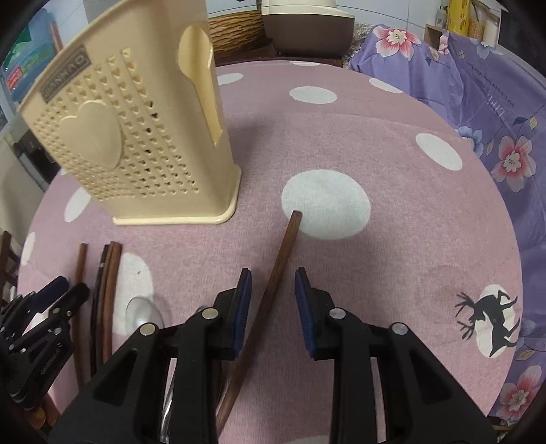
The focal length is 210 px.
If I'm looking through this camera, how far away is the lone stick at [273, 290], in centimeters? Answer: 12.7 centimeters from the camera.
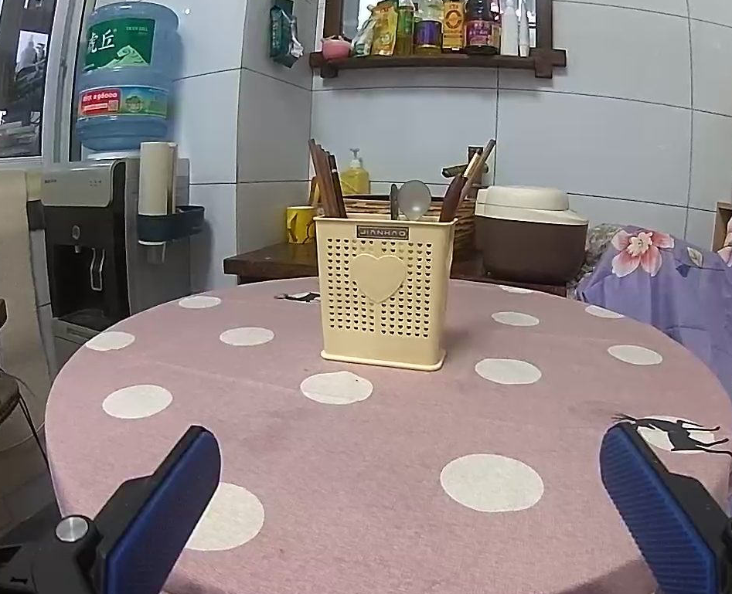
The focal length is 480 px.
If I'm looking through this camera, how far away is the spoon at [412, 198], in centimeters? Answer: 50.2 centimeters from the camera.
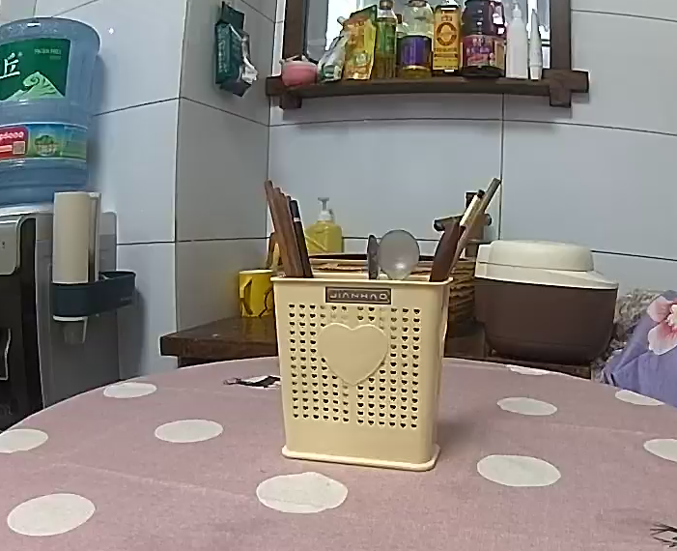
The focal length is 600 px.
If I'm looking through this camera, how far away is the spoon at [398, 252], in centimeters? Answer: 50.9 centimeters from the camera.
